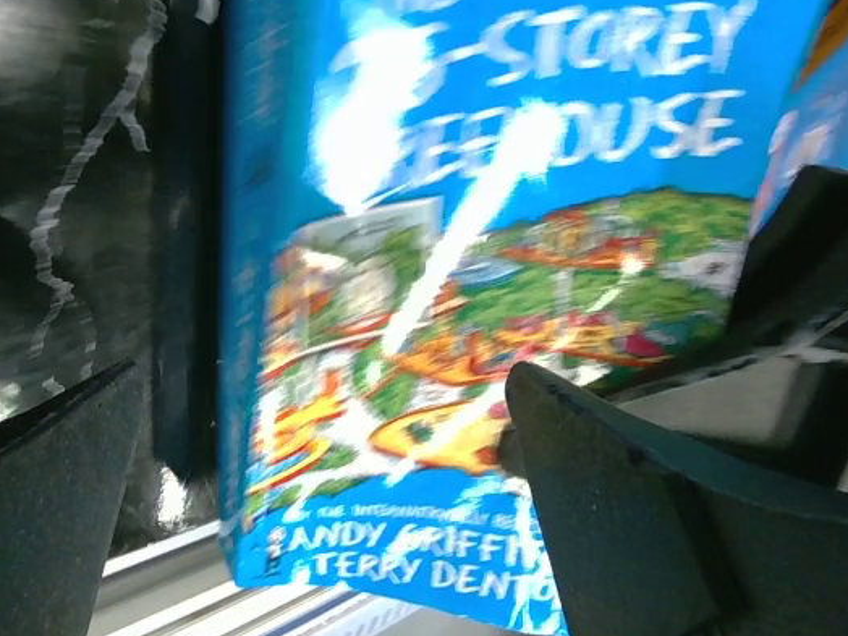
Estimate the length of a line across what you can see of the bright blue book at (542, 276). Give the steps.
Physical size ≈ 13.7 cm
Endpoints: (225, 235), (729, 301)
Size in the image = √((729 - 225)² + (301 - 235)²) = 508 px
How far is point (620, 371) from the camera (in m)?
0.180
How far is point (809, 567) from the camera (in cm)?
5.7
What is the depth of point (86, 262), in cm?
15.1
